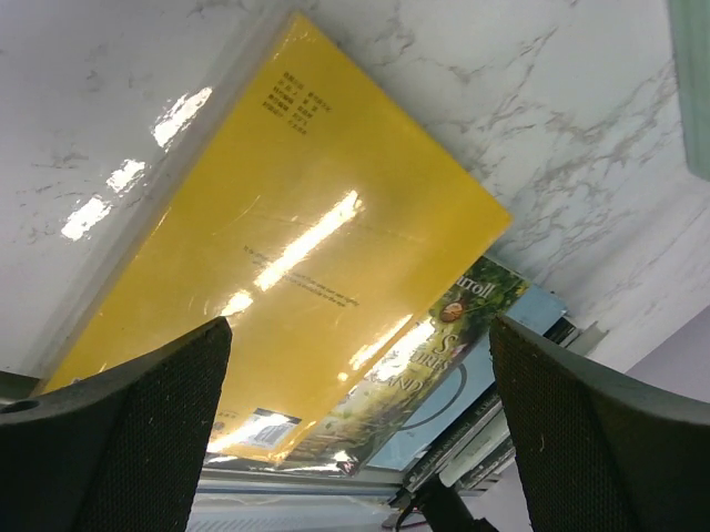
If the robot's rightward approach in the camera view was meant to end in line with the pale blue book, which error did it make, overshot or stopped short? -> stopped short
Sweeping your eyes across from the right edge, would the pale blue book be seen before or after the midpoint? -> before
